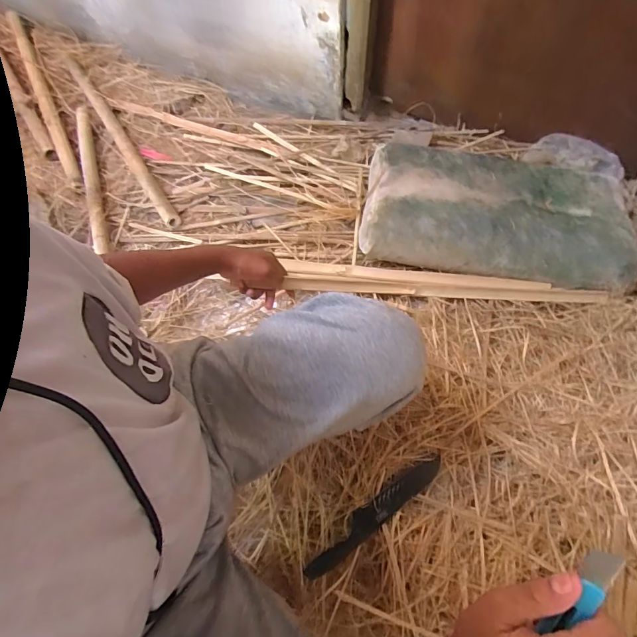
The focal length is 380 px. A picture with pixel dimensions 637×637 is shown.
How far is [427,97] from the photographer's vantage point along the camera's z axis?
110.4 centimetres

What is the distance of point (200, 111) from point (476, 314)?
98.2cm

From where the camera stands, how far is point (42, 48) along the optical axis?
1247mm

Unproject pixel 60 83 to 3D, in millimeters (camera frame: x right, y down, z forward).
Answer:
(-778, -706, 1151)

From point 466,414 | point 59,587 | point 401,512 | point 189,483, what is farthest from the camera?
point 466,414

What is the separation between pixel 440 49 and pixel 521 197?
45.5 centimetres

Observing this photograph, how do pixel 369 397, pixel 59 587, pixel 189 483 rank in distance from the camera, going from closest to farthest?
pixel 59 587 < pixel 189 483 < pixel 369 397

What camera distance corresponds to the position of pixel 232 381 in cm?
44.8

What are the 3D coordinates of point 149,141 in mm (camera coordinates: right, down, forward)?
(-492, -517, 1113)

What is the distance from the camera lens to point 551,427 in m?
0.71

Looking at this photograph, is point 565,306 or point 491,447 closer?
point 491,447

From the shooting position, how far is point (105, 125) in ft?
3.63

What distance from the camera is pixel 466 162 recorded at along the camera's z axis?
3.088 ft

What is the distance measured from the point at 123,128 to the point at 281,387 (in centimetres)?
107.1

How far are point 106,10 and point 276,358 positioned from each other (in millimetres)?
1234

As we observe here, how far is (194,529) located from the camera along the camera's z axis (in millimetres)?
356

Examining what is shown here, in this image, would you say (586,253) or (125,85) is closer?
(586,253)

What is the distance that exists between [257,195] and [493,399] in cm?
75.0

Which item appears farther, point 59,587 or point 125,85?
point 125,85

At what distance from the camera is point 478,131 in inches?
42.06

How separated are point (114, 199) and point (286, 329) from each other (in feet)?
2.67

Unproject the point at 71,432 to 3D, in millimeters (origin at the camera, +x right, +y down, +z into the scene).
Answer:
(-141, 65, 219)

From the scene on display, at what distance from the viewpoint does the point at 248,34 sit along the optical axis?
978mm
